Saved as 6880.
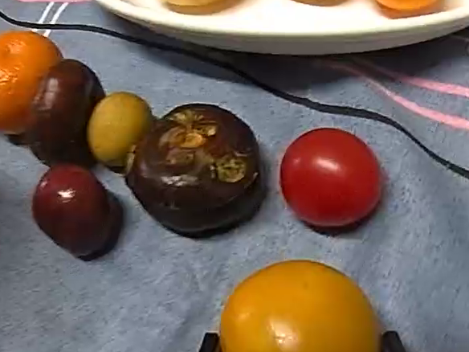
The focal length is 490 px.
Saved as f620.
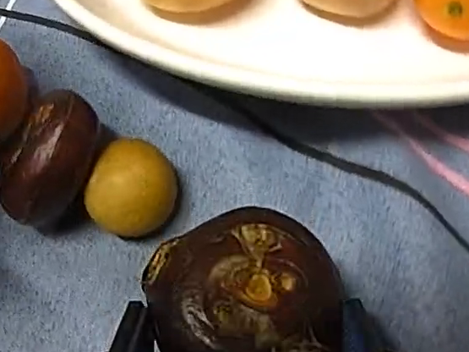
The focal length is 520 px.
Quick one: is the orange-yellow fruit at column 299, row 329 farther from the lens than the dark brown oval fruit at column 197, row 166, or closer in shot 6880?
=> Closer.
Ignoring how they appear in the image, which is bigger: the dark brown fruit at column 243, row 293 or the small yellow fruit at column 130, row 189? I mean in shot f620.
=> The dark brown fruit.
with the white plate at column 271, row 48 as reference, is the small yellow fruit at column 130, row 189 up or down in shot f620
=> Down.
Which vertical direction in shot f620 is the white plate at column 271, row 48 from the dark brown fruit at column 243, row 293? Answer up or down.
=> Up.
